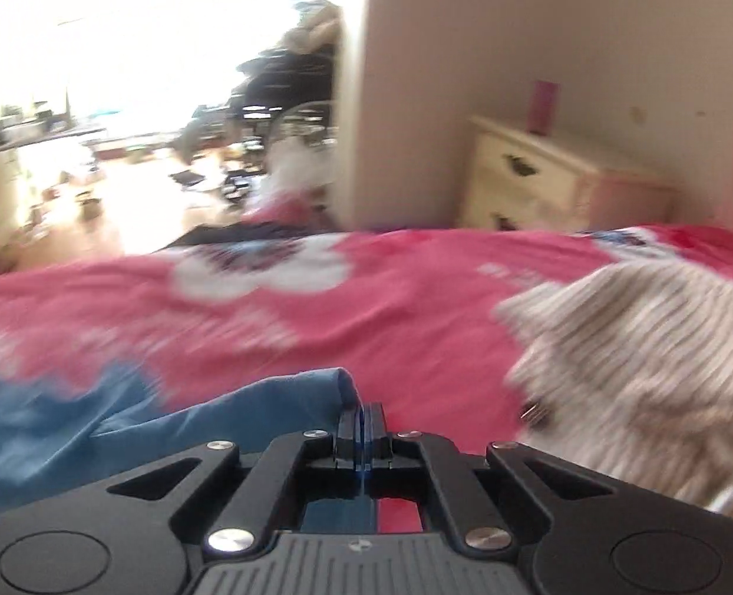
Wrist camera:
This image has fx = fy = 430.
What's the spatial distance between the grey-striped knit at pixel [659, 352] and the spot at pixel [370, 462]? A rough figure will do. 280 millimeters
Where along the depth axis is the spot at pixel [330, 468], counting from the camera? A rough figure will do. 86 millimeters
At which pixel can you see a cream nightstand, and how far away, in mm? [553, 181], 970 millimeters
